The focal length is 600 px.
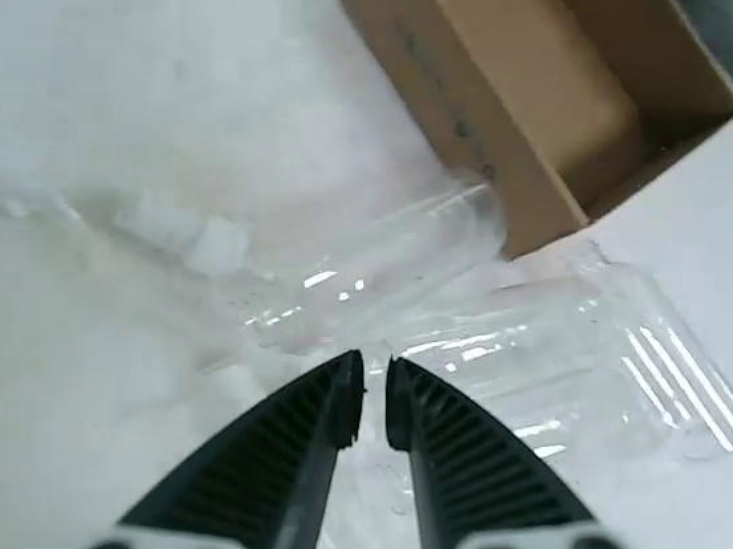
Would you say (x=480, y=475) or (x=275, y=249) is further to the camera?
(x=275, y=249)

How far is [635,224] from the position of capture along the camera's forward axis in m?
0.348

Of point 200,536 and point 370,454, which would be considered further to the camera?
point 370,454

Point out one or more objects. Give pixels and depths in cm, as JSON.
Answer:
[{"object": "box", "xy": [545, 100], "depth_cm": 33.7}]

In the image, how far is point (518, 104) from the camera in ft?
1.082

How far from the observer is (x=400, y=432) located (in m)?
0.122

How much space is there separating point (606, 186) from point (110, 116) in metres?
0.254

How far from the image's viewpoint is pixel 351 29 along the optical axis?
0.287 meters

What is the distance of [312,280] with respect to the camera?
24.7cm

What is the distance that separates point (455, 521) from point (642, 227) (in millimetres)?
314

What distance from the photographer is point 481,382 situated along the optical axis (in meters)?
0.269

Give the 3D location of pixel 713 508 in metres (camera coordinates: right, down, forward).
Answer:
(0.186, 0.126, 0.313)

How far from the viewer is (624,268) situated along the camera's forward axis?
33.2cm

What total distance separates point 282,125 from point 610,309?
0.642 ft

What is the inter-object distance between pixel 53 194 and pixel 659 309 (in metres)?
0.307

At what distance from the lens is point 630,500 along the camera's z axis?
28.9 centimetres

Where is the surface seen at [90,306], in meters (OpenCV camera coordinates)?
(-0.094, 0.011, 0.211)

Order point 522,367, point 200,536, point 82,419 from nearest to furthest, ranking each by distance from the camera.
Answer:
point 200,536 < point 82,419 < point 522,367
